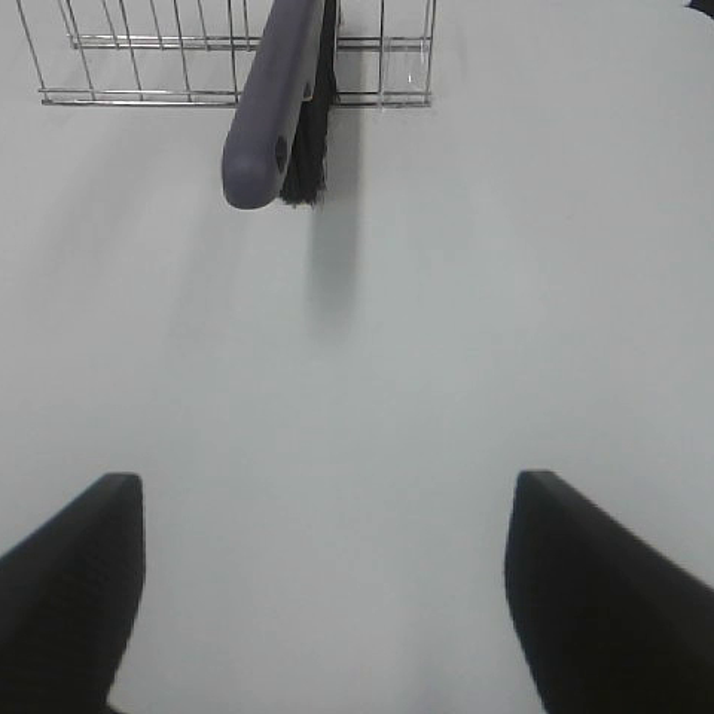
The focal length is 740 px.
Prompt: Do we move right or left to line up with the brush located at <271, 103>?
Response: Left, that's it.

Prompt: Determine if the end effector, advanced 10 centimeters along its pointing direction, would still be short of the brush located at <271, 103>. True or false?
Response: True.

